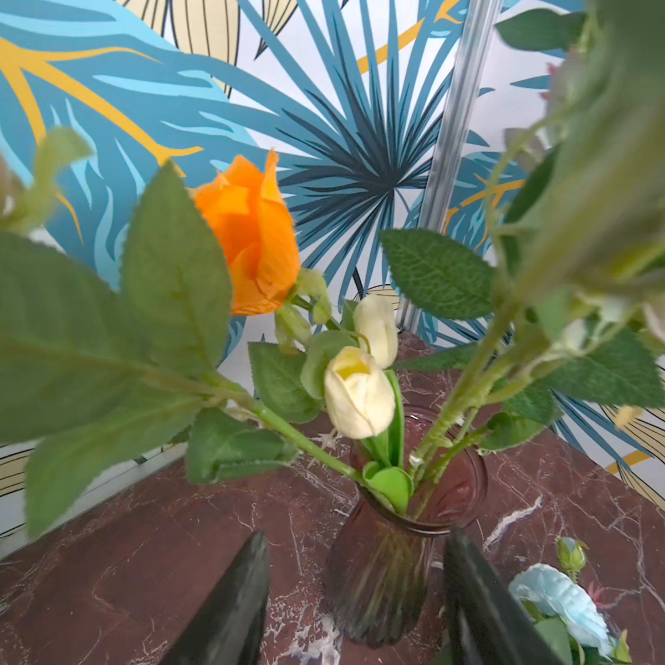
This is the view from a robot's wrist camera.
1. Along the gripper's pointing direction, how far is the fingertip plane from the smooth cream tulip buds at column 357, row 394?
7.5 cm.
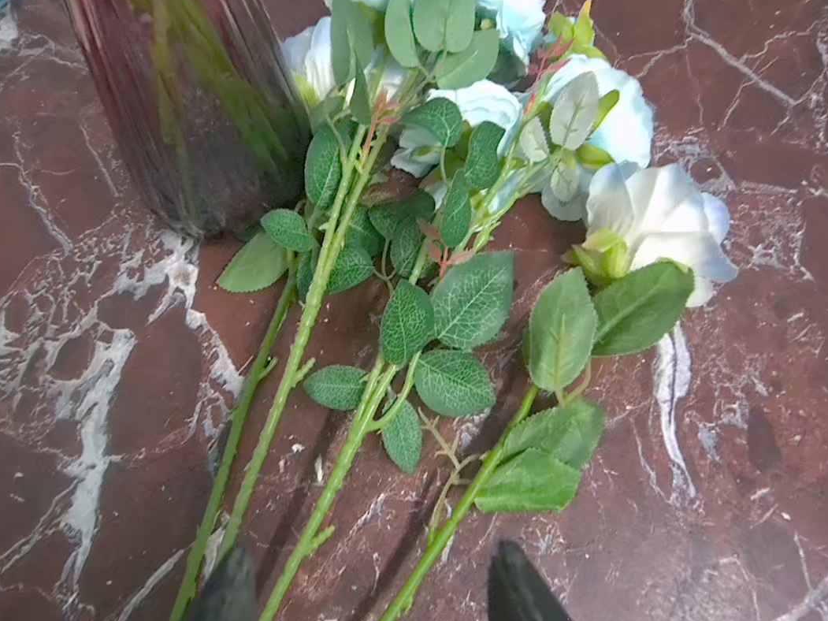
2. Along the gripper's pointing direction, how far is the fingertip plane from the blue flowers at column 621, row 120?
21.5 cm.
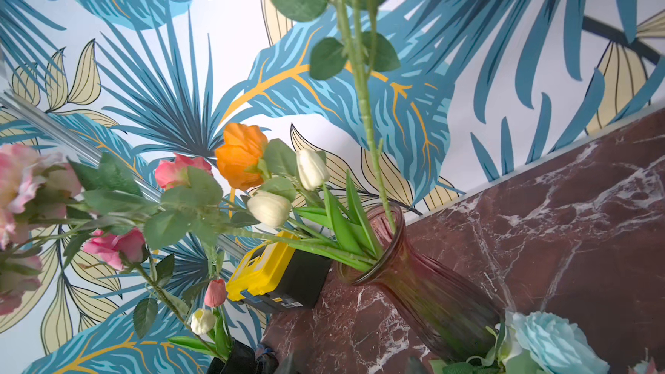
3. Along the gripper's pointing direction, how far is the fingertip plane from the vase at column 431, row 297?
15.2 cm.
